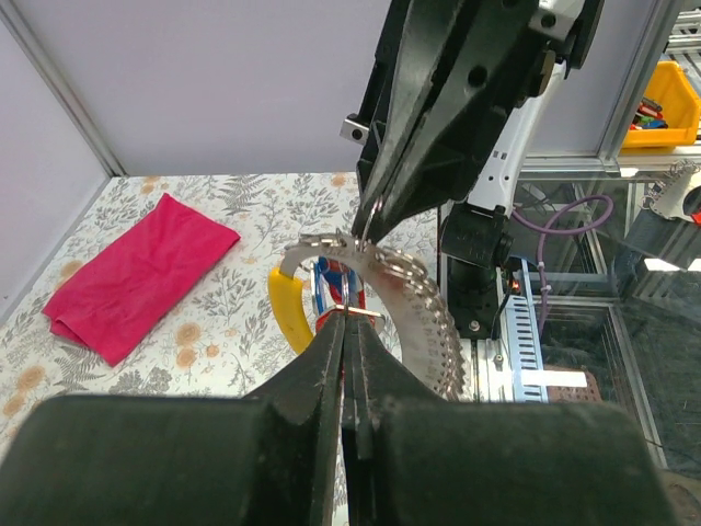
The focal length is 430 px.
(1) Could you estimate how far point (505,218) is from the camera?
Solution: 0.517 m.
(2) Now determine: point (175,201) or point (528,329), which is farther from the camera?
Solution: Point (175,201).
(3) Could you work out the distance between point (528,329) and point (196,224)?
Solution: 0.583 m.
